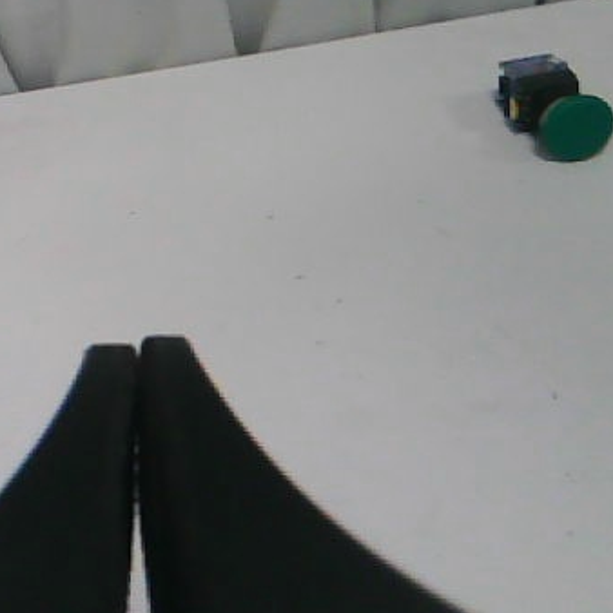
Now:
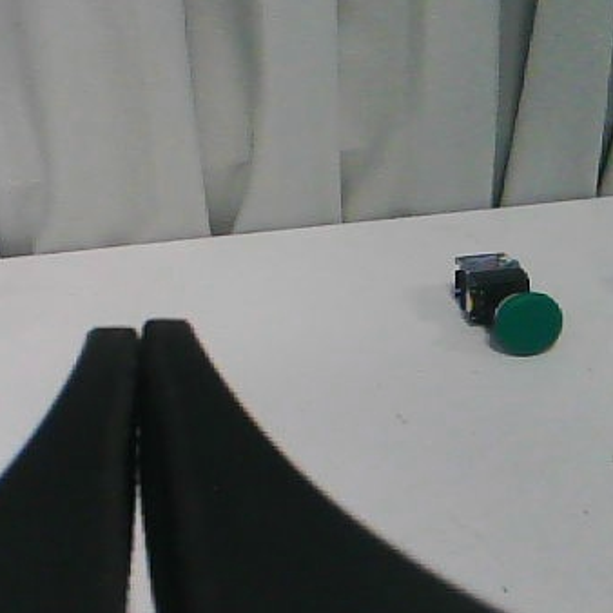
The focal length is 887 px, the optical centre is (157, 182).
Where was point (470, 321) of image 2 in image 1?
[515, 129]
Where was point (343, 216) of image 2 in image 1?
[377, 22]
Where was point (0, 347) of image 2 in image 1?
[29, 183]
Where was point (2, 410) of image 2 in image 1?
[36, 247]
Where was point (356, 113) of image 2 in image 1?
out of view
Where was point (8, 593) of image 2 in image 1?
on the gripper
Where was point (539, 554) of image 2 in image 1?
[589, 361]
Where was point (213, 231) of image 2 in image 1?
[239, 49]
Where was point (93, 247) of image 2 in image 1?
[115, 75]
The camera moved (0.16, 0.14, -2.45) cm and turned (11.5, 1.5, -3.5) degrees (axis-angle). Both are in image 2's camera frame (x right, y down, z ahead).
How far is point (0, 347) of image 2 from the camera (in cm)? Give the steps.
Same point in image 1: (29, 183)
Lens distortion: small
With the camera's turn undone = (29, 183) rotated by (-11.5, -1.5, 3.5) degrees = (-3, 355)
Shift in y = 355 − 347 = 8 px, too small to triangulate
Depth ≈ 57.4 cm
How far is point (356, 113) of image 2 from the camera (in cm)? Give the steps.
Same point in image 1: out of view, so can't triangulate
Depth ≈ 67.0 cm
